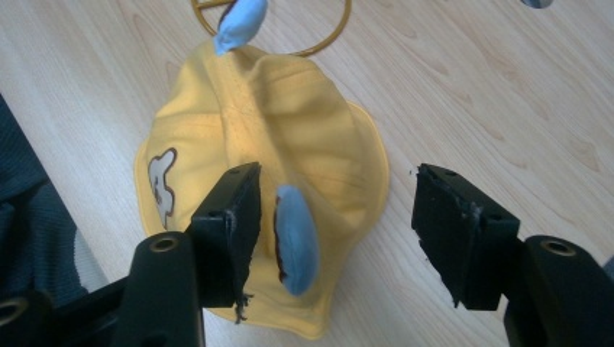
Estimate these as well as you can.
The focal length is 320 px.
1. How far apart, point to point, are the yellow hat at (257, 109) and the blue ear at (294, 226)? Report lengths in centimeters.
5.5
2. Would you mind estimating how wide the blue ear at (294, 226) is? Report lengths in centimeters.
1.6
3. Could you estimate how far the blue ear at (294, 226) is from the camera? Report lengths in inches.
4.8
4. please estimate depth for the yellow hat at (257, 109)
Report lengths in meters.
0.139
